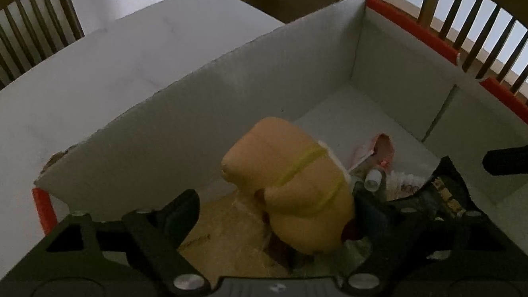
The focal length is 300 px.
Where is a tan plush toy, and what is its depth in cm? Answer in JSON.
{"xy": [296, 184], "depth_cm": 12.4}
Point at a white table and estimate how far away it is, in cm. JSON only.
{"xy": [121, 65], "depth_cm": 33.5}
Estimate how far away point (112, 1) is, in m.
0.953
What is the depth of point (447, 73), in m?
0.201
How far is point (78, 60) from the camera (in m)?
0.344
